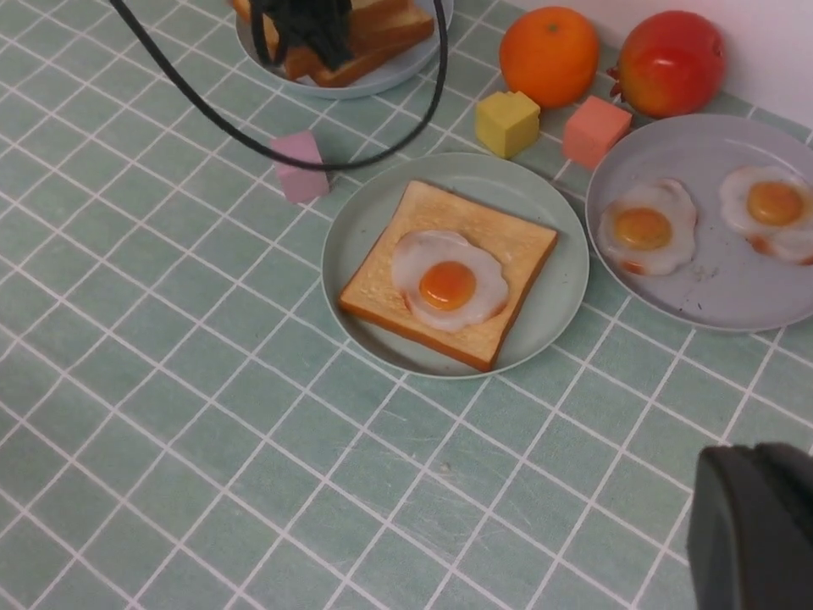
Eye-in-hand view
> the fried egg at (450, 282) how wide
About 70 mm across.
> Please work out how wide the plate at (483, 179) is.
186 mm wide.
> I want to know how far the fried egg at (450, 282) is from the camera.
The fried egg at (450, 282) sits about 515 mm away.
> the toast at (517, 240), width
Something like 113 mm.
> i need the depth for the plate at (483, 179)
The plate at (483, 179) sits about 580 mm away.
